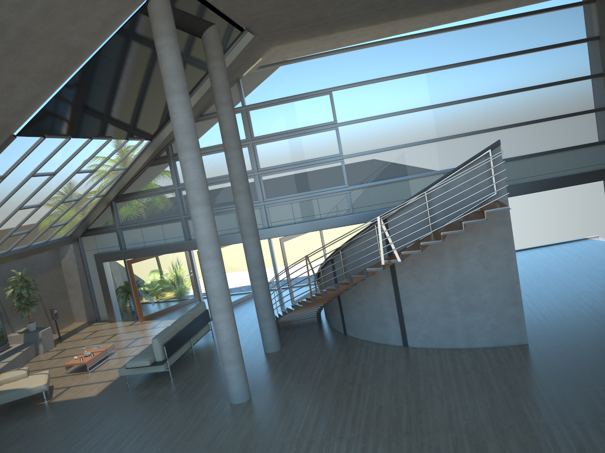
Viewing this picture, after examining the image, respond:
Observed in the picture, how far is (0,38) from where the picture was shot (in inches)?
269

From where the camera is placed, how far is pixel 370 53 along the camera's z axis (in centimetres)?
1411

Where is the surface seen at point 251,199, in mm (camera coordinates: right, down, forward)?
(-1079, -580, 11057)

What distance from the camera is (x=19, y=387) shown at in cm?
1074

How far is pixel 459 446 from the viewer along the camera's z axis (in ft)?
21.6

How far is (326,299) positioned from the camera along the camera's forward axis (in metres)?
10.9

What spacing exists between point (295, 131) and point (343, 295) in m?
5.34

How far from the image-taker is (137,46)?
926cm

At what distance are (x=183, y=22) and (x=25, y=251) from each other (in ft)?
28.4

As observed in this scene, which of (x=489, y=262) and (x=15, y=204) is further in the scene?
(x=15, y=204)

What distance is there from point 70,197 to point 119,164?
1.48 metres

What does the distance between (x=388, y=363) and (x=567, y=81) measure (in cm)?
949

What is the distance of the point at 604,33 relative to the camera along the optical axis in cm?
1347

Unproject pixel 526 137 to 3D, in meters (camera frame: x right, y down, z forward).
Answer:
(6.10, -2.42, 14.26)

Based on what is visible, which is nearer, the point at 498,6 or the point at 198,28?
the point at 198,28

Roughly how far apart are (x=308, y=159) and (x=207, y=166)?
2.99m

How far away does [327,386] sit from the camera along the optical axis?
909cm

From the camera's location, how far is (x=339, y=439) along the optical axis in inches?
286

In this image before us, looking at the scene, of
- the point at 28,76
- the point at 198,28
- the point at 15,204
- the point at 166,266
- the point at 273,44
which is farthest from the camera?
the point at 166,266

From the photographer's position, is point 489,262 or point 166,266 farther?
point 166,266

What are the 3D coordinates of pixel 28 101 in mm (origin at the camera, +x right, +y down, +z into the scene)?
(-4465, -2037, 8543)

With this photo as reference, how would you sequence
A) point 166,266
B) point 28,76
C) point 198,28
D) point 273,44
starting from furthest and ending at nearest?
point 166,266, point 273,44, point 198,28, point 28,76

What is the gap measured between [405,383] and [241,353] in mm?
2824
